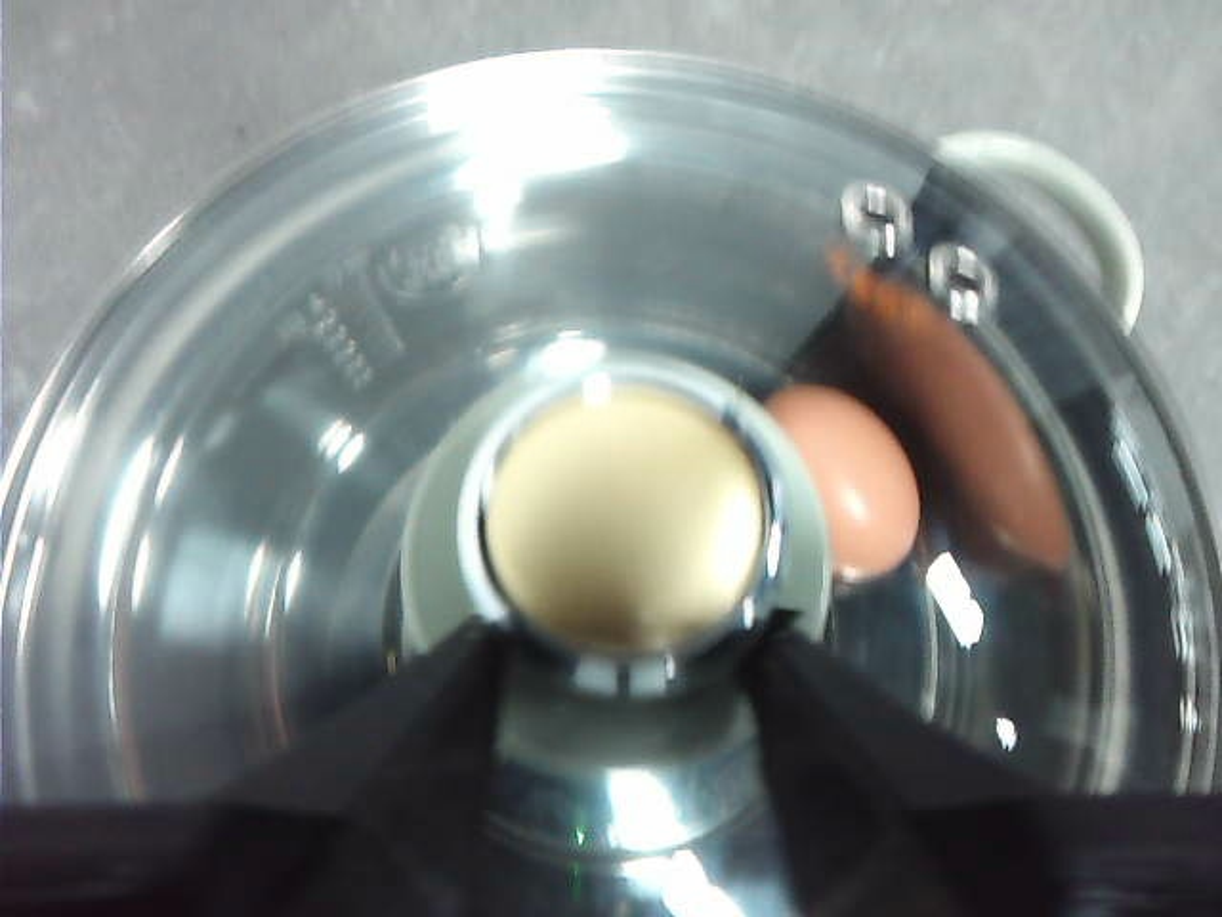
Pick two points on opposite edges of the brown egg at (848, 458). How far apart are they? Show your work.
True span: about 5.4 cm
Opposite edges: (818, 384), (892, 568)
Apparent span = sqrt((892 - 818)^2 + (568 - 384)^2) = 198 px
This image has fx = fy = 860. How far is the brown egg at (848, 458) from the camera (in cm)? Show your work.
Distance = focal length * true span / apparent span = 860 * 5.4 / 198 = 23.5 cm
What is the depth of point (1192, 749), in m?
0.171
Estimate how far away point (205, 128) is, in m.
0.360
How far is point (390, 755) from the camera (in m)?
0.087
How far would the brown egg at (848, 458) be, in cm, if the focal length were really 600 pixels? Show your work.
Distance = focal length * true span / apparent span = 600 * 5.4 / 198 = 16.4 cm
